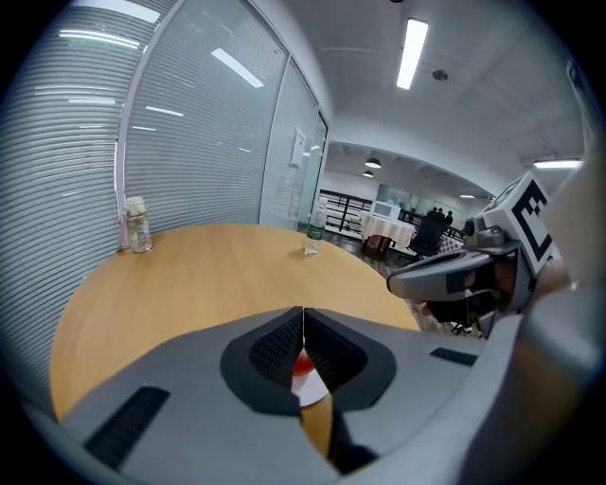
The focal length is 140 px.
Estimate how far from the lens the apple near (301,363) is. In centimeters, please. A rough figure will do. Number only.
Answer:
15
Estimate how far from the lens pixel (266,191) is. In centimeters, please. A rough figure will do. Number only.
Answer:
137
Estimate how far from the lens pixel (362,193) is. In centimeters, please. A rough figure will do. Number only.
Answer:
433
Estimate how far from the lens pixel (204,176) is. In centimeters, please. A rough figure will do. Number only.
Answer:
70
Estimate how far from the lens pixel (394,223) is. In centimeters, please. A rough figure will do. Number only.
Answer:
200
